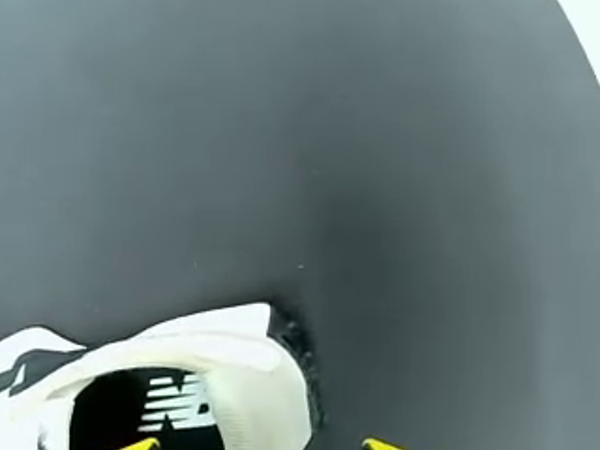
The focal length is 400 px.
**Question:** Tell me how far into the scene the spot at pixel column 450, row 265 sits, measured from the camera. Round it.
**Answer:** 23 centimetres.

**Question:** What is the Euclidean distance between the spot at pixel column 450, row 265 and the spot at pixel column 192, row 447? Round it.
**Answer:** 18 centimetres.

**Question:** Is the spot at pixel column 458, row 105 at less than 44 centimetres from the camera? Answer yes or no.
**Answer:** Yes.

